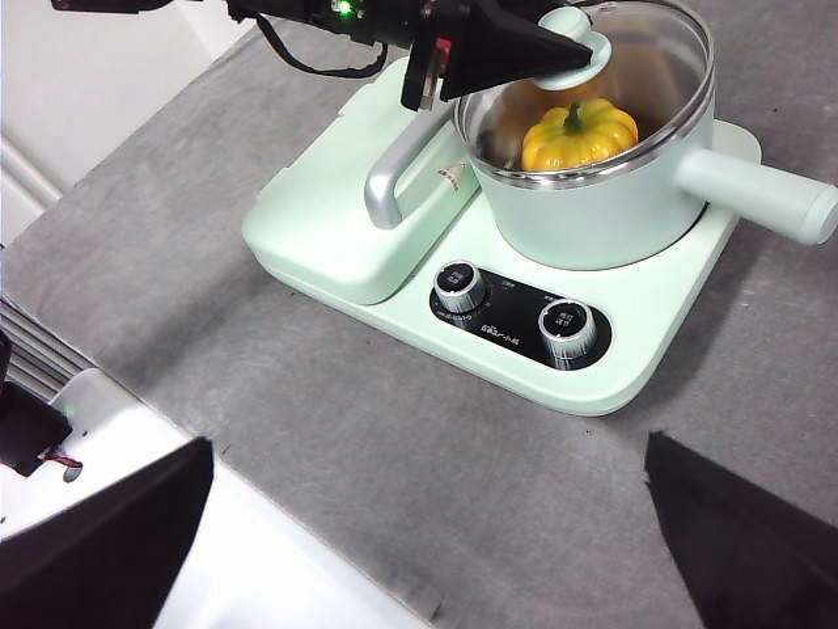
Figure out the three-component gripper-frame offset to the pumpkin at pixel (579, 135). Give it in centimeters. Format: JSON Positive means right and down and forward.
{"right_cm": 10.1, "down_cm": -3.9, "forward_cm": 31.3}
